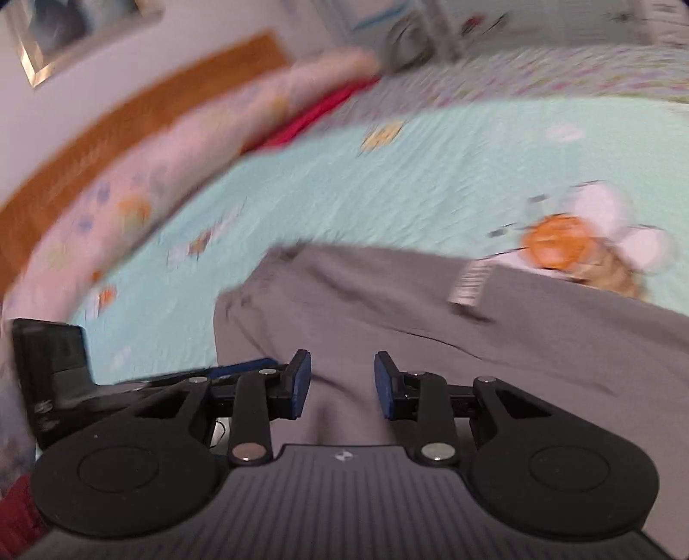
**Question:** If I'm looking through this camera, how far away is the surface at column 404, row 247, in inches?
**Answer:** ~8.9in.

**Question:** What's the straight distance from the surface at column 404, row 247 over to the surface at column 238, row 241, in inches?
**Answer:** ~7.7in.

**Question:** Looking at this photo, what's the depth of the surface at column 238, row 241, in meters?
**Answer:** ~0.337m.

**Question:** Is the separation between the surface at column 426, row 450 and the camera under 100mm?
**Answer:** Yes.

